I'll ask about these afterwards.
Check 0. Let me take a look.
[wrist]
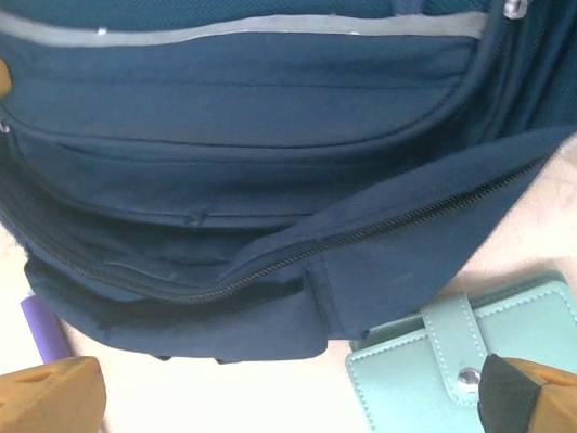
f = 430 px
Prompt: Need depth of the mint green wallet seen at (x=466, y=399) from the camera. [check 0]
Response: Approximately 18.8 cm.

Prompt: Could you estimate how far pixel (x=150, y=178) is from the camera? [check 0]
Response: Approximately 19.8 cm.

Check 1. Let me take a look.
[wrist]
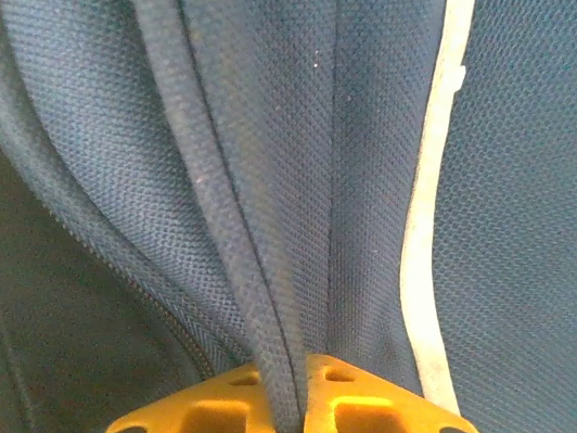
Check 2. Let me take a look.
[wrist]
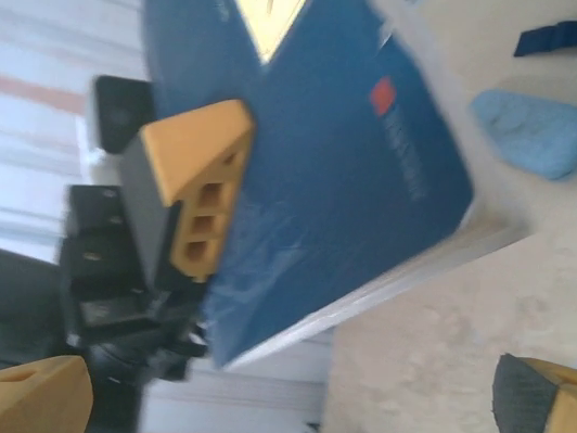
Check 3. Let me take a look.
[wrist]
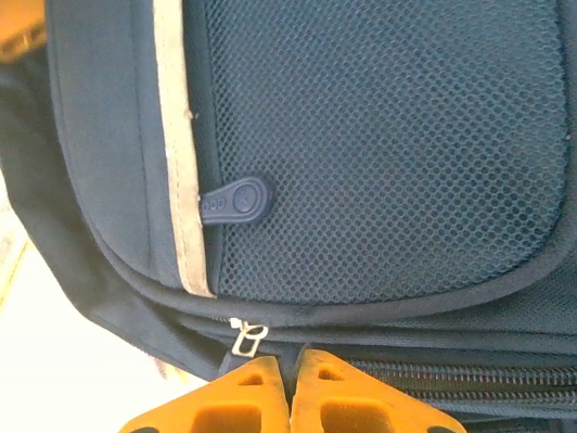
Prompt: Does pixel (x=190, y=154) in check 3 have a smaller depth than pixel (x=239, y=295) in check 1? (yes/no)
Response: No.

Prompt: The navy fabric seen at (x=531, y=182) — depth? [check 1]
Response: Approximately 10.0 cm.

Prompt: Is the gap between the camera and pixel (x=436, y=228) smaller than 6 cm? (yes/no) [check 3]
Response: No.

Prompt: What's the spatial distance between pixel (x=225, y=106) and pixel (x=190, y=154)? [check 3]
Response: Approximately 1.6 cm.

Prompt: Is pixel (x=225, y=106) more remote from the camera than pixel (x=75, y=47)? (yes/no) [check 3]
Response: No.

